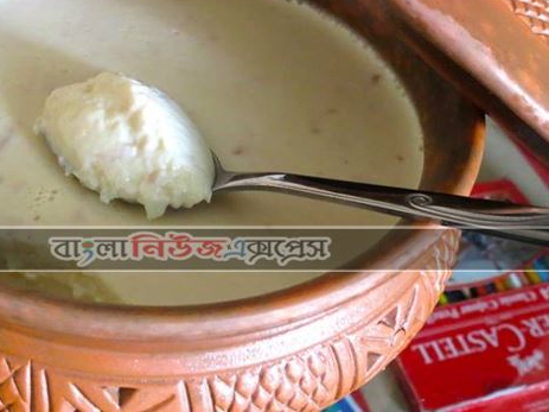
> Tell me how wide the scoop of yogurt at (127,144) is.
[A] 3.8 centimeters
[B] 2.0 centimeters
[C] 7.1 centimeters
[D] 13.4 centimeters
A
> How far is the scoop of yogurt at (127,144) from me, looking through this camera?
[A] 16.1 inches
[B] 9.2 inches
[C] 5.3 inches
A
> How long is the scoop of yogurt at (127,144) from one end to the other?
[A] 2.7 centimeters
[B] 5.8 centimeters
B
